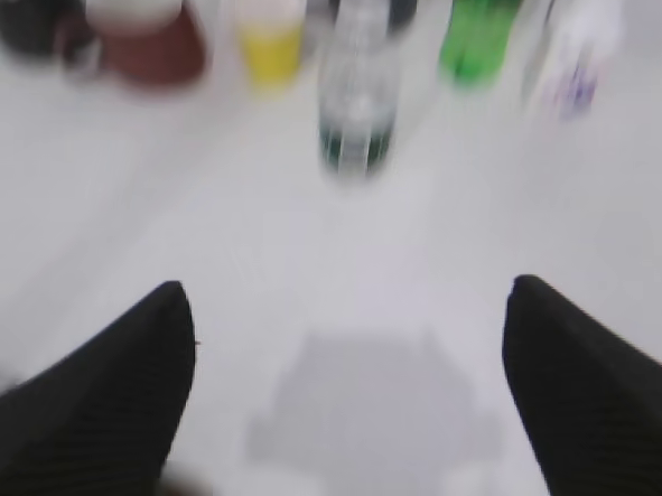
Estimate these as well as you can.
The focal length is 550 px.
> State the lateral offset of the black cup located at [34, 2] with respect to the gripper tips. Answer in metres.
Left 0.242 metres.
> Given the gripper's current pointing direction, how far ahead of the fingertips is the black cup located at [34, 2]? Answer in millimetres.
366 millimetres.
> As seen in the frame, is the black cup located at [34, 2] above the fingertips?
Yes.
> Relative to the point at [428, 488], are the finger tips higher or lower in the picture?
Higher.
